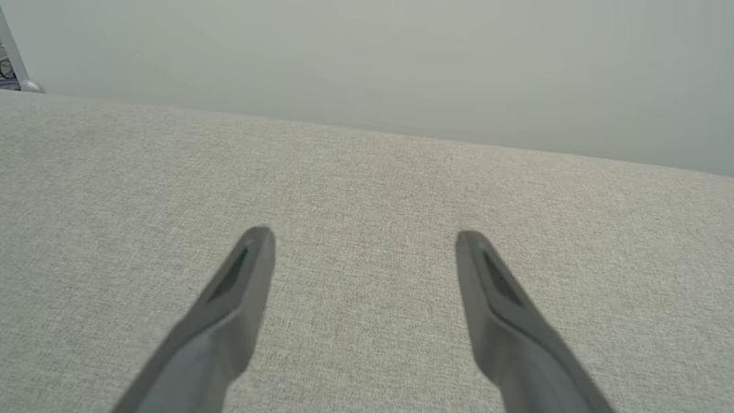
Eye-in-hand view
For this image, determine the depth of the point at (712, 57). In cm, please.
around 55.4cm
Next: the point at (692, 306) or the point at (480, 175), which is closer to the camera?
the point at (692, 306)
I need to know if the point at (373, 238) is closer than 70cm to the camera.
yes
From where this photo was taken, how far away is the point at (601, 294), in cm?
around 29.2cm
